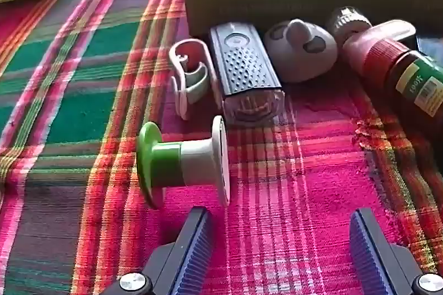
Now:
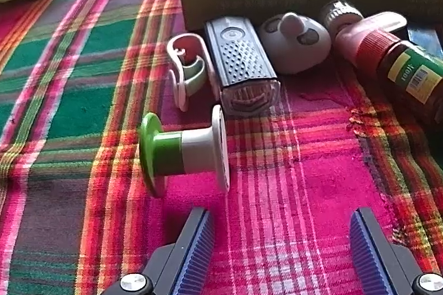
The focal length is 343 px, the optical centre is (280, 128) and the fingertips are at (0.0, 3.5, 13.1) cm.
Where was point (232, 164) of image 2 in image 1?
[233, 175]
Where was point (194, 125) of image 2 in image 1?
[194, 135]
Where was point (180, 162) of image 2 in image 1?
[179, 174]
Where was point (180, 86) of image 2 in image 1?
[181, 94]
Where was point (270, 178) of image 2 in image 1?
[272, 191]
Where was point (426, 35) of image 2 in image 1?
[435, 45]
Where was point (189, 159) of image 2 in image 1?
[189, 171]
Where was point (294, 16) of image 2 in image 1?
[300, 23]
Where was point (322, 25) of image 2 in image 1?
[329, 33]
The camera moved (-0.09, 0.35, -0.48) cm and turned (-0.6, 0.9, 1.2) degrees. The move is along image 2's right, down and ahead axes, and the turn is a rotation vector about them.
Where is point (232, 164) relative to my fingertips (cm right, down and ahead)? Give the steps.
In image 1: (233, 175)
Lens distortion: small
Without the rotation = (233, 175) rotated by (0.6, -0.9, -1.2) degrees = (229, 172)
Disparity in y = 172 - 164 = 8 px, too small to triangulate
Depth by eye ≈ 14.7 cm
Right of the camera = (x - centre x) × depth / focal length = (232 - 280) × 14.7 / 343 = -2.1 cm
Down from the camera = (y - centre y) × depth / focal length = (164 - 128) × 14.7 / 343 = 1.5 cm
From the fingertips = (right, down, depth) - fingertips = (-2.1, 1.5, 14.7) - (0.0, 3.5, 13.1) = (-2.1, -2.0, 1.6) cm
Between the fingers? no
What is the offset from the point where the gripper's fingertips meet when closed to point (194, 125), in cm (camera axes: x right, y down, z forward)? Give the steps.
In image 1: (194, 135)
Lens distortion: small
Without the rotation = (194, 135) rotated by (0.6, -0.9, -1.2) degrees = (188, 133)
Disparity in y = 133 - 125 = 8 px, too small to triangulate
Depth by eye ≈ 16.1 cm
Right of the camera ≈ -4.2 cm
Down from the camera ≈ -0.1 cm
From the fingertips = (right, down, depth) - fingertips = (-4.2, -0.1, 16.1) - (0.0, 3.5, 13.1) = (-4.2, -3.6, 3.0) cm
Between the fingers? no
